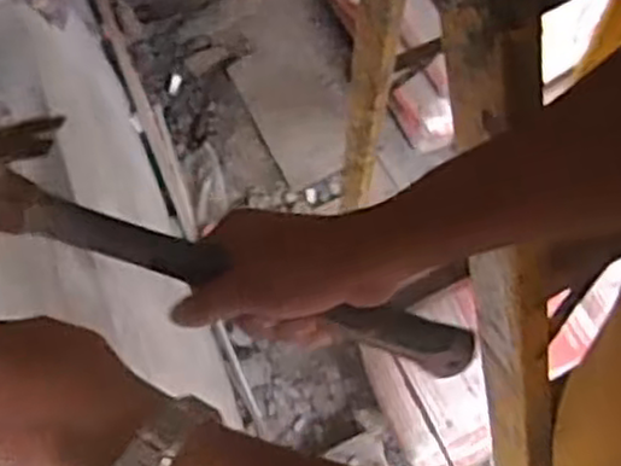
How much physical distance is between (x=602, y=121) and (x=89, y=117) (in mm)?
2451

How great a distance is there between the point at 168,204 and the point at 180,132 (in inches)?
10.93

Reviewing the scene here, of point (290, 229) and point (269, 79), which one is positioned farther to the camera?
point (269, 79)

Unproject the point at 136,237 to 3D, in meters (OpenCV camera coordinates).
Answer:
(-0.099, 0.002, 0.501)

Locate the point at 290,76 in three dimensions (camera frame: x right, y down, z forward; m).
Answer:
(-0.067, -0.523, 2.845)

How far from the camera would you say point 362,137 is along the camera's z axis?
2.872ft

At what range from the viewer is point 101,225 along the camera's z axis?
49.6 cm

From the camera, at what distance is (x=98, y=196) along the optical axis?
8.578ft

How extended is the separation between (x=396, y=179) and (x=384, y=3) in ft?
5.962

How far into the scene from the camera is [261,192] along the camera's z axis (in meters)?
2.648

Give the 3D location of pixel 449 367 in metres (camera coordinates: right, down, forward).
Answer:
(0.086, 0.083, 0.522)

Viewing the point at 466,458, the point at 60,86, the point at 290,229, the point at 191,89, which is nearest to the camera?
the point at 290,229

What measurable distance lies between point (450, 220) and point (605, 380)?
13.1cm

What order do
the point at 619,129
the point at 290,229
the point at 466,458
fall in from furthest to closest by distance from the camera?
the point at 466,458
the point at 290,229
the point at 619,129

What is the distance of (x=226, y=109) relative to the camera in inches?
111.95

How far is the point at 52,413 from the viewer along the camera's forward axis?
1.342ft

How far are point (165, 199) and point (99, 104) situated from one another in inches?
14.99

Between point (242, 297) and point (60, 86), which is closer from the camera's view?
point (242, 297)

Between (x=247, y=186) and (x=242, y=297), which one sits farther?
(x=247, y=186)

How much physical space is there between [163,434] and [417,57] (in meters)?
0.535

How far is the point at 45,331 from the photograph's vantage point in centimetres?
44.8

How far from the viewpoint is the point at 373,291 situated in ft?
1.626

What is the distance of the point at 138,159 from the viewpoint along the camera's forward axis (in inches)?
107.73
